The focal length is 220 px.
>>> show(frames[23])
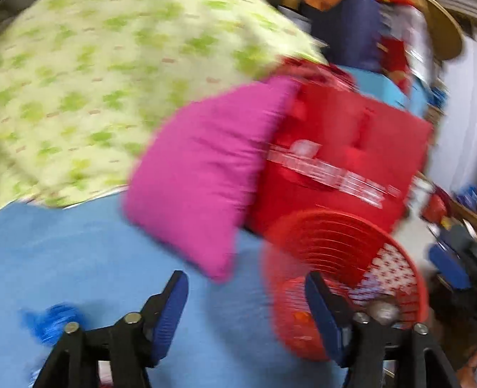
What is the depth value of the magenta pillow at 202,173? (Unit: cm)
34.5 cm
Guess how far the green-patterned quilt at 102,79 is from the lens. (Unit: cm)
70.4 cm
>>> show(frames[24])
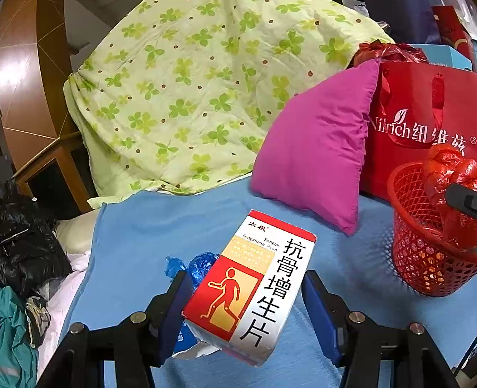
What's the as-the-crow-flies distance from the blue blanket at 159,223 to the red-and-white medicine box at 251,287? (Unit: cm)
59.3 cm
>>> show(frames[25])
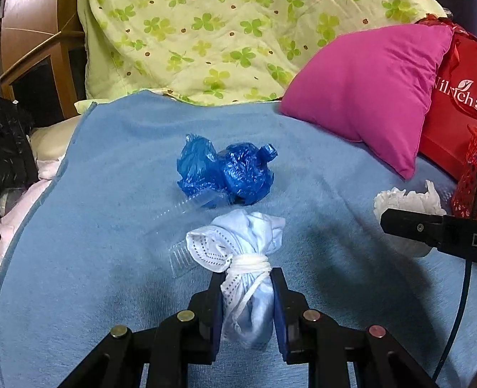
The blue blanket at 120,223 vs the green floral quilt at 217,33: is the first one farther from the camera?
No
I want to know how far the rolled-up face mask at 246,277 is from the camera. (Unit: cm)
10.2 cm
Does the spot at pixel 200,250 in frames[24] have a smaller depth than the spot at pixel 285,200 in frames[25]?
No
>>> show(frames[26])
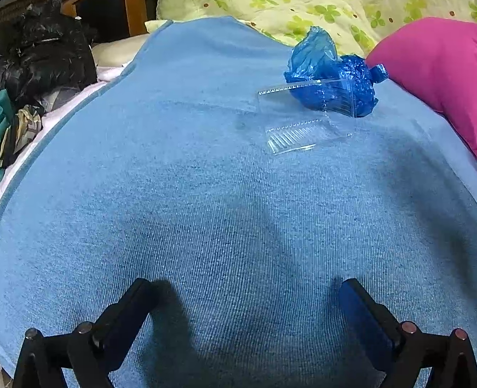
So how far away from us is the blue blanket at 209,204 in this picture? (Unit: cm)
13.6 cm
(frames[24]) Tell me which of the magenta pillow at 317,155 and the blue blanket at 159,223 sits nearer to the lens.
The magenta pillow
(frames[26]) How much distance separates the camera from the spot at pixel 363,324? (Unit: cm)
6.7 cm
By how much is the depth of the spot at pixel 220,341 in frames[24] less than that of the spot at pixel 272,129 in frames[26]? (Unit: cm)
11.1 cm
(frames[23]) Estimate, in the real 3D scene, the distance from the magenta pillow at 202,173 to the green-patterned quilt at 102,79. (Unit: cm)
78.2 cm
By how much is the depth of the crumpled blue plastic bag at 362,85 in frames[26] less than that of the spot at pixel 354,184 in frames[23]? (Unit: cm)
14.5 cm
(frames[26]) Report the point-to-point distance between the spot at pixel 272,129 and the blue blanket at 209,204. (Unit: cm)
10.0 cm
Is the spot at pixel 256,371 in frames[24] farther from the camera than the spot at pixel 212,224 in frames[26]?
Yes
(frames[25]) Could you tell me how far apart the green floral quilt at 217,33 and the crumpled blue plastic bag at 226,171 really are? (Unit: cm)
83.8 cm
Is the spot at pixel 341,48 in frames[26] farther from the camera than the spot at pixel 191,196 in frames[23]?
Yes
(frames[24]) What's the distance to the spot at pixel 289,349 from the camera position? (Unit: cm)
23.1 cm
